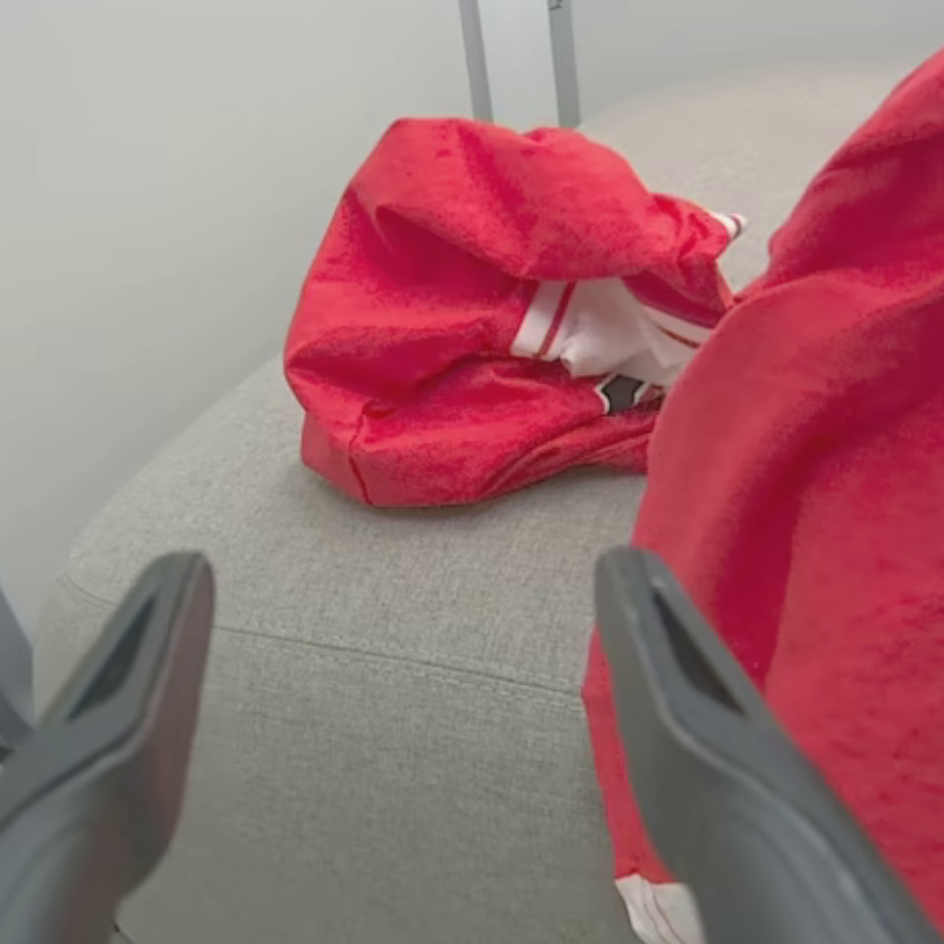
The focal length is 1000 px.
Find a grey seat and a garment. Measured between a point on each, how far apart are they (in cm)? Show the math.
Grey seat: at (380, 889), depth ≈ 39.7 cm
Garment: at (518, 294), depth ≈ 39.5 cm
Difference across the image ≈ 24.3 cm
Depth difference = 39.7 - 39.5 = 0.2 cm
Straight-line distance = sqrt(difference across the image^2 + depth difference^2) = sqrt(24.3^2 + 0.2^2) = 24.3 cm
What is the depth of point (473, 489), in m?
0.390
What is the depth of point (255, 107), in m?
0.999
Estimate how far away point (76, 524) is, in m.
0.821
